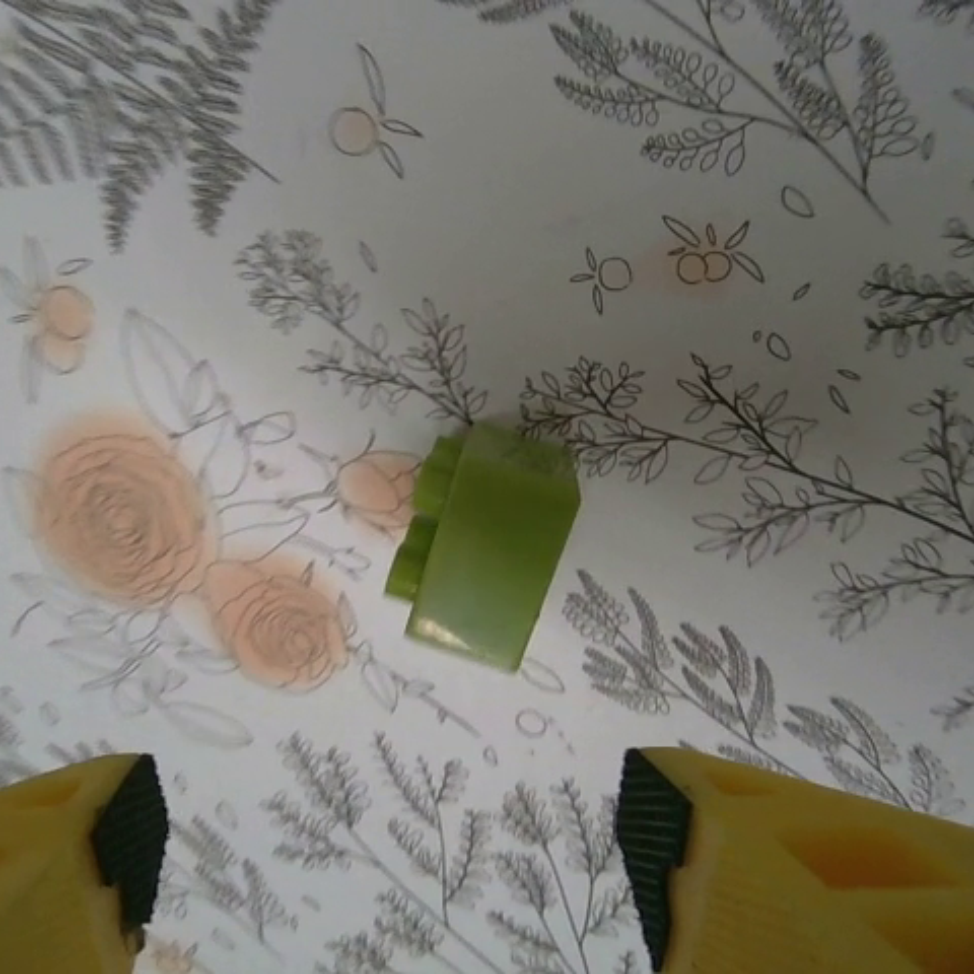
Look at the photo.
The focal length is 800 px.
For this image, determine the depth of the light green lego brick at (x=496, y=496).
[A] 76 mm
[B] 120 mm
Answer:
[B] 120 mm
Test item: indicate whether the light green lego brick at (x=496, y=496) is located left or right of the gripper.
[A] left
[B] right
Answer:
[B] right
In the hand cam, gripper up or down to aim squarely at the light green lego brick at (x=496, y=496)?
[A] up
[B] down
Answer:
[A] up
